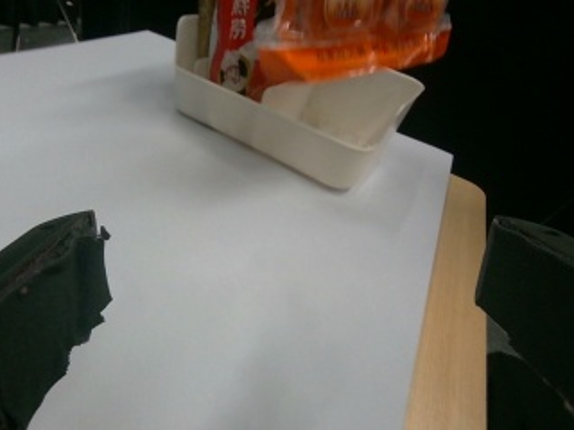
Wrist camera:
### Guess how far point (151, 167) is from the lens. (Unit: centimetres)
Depth: 32.2 centimetres.

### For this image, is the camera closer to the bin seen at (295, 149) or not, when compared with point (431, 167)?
yes

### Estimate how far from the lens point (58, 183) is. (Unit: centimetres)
Approximately 27.1 centimetres.

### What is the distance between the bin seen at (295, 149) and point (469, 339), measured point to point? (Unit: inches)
approx 8.3 inches

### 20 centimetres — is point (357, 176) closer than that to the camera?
no

